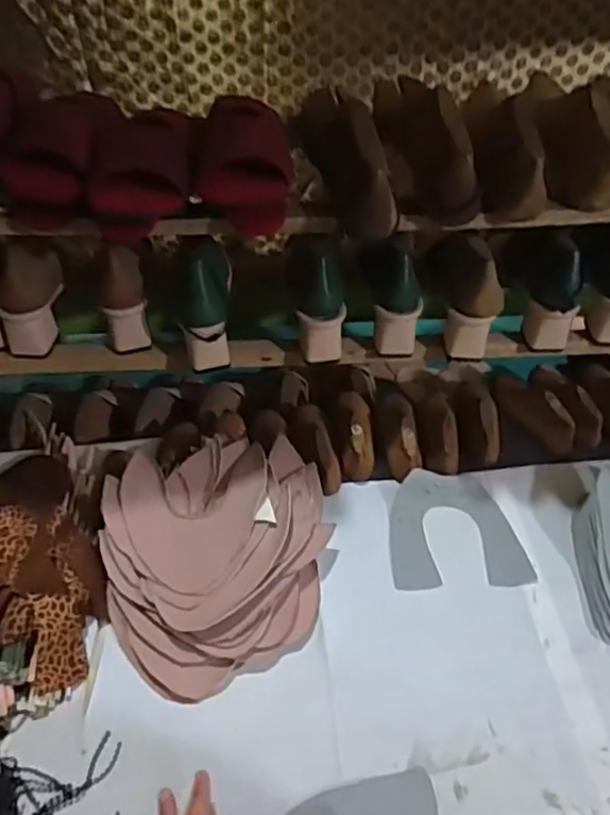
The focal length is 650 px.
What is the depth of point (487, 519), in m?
0.741
